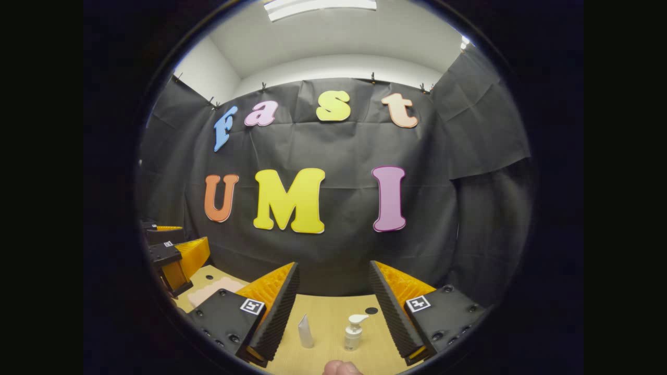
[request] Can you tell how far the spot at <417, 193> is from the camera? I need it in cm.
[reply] around 77.7 cm
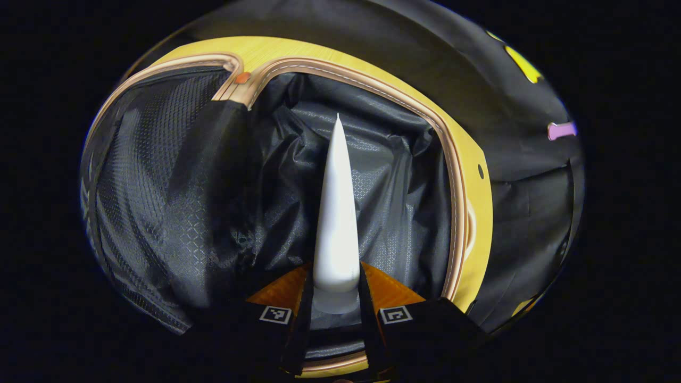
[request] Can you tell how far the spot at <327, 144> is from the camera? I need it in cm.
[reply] around 15.5 cm
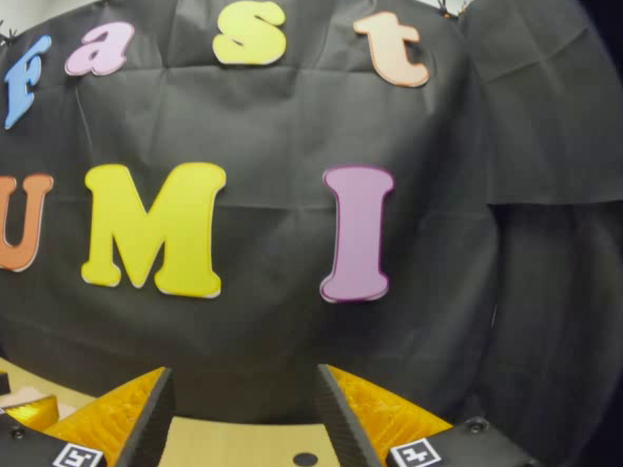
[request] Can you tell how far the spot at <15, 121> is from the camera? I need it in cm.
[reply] around 70.9 cm
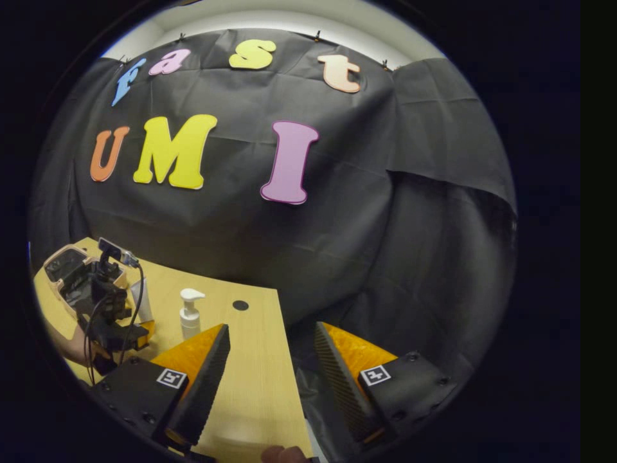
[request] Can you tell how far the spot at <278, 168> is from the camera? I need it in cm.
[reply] around 70.0 cm
